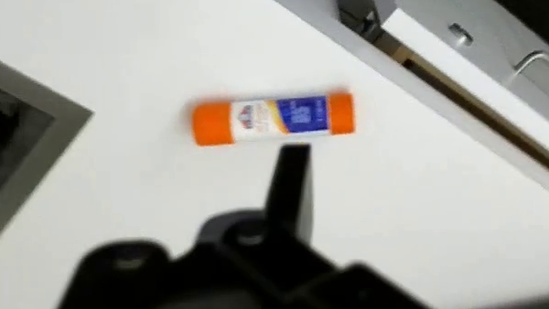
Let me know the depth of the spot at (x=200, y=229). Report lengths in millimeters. 539 mm, roughly.
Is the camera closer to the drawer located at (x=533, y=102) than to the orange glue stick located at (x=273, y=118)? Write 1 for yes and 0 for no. 0
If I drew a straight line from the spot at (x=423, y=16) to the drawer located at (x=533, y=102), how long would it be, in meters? I'd say 0.127 m.
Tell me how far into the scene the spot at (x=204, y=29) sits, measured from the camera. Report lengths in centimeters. Around 43.7 cm.
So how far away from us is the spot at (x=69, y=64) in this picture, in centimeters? The spot at (x=69, y=64) sits about 45.7 cm away.
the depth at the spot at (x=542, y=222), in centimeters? About 52.7 cm.
